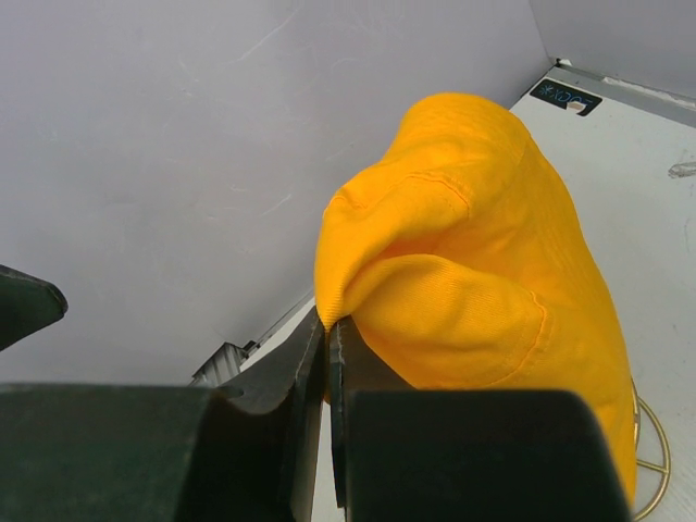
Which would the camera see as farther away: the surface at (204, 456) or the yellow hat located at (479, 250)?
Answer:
It's the yellow hat located at (479, 250).
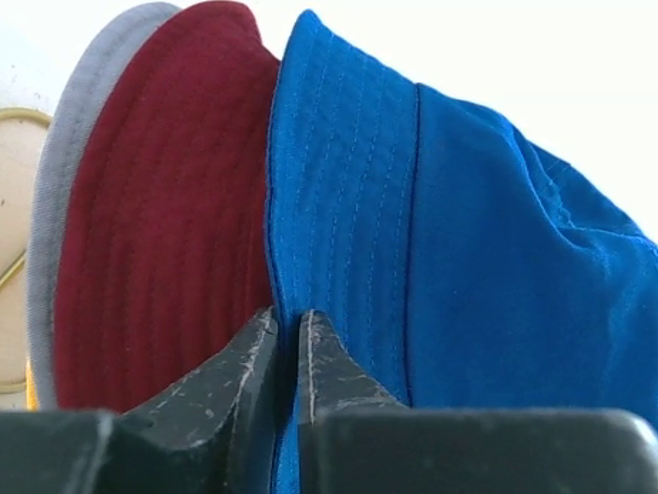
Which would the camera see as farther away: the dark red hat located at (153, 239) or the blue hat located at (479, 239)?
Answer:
It's the blue hat.
